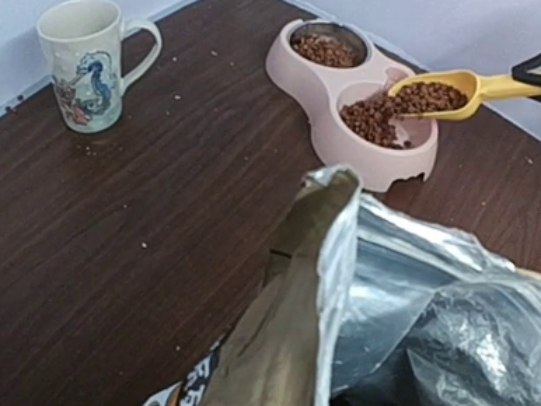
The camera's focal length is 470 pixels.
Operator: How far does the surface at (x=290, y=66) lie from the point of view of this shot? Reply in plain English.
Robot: It's 0.604 m away.
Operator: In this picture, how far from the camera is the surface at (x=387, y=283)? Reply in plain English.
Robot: The surface at (x=387, y=283) sits about 0.148 m away.
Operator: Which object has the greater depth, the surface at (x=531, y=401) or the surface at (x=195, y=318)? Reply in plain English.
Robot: The farther one is the surface at (x=195, y=318).
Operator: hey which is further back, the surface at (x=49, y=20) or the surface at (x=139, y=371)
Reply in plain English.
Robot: the surface at (x=49, y=20)
